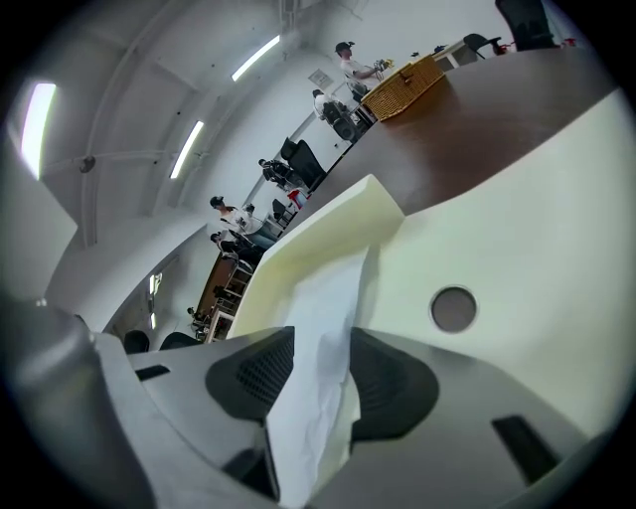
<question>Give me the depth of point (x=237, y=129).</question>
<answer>That's 2.9 meters.</answer>
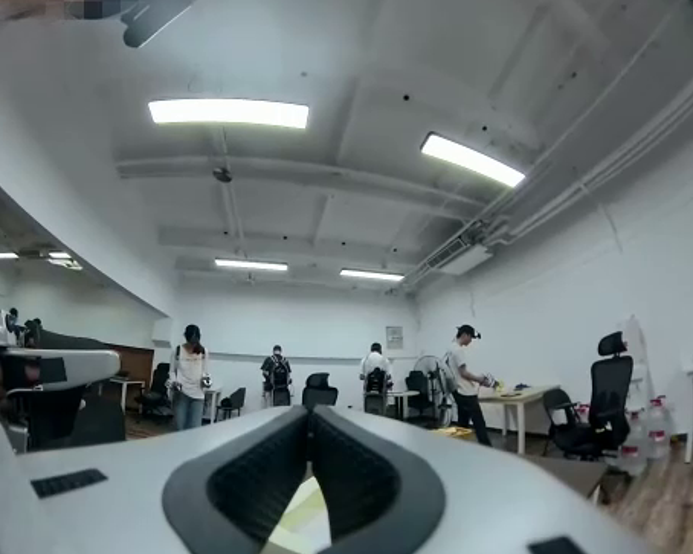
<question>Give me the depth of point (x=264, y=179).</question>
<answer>That's 2.7 meters.</answer>
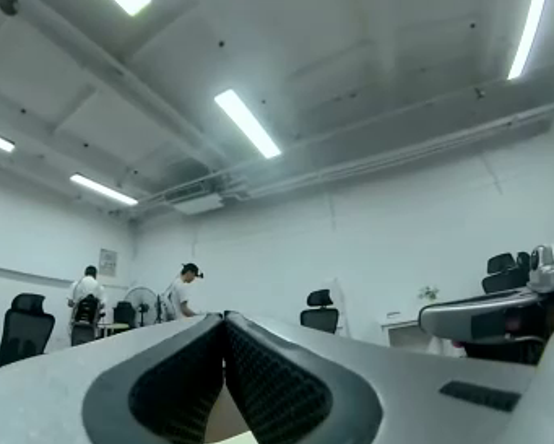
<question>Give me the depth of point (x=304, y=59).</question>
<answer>That's 2.7 meters.</answer>
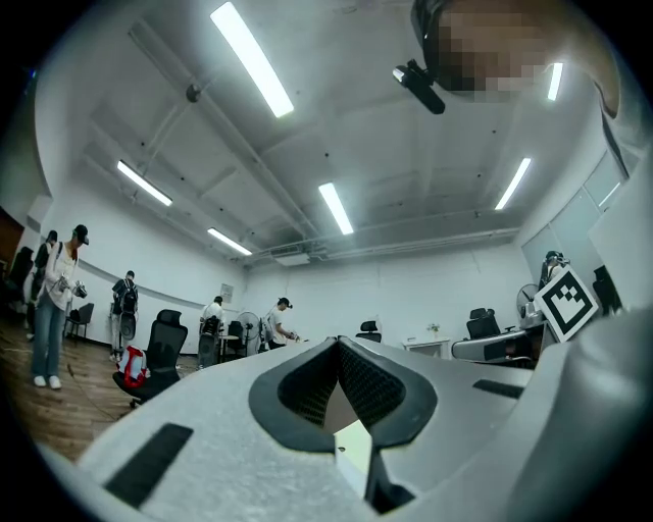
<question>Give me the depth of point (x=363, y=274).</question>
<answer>That's 3.8 meters.</answer>
